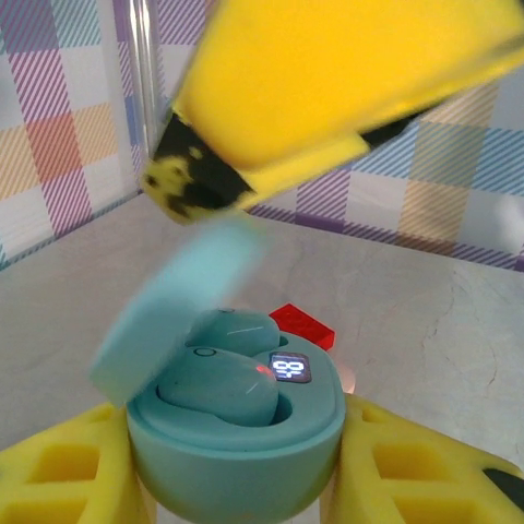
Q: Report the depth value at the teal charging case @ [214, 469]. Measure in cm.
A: 6.0 centimeters
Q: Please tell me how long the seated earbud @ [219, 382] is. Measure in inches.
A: 0.8 inches
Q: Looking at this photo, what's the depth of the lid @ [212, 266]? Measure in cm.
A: 6.0 centimeters
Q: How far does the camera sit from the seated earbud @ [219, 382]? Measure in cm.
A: 6.9 centimeters
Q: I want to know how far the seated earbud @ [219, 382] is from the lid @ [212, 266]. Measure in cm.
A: 2.1 centimeters
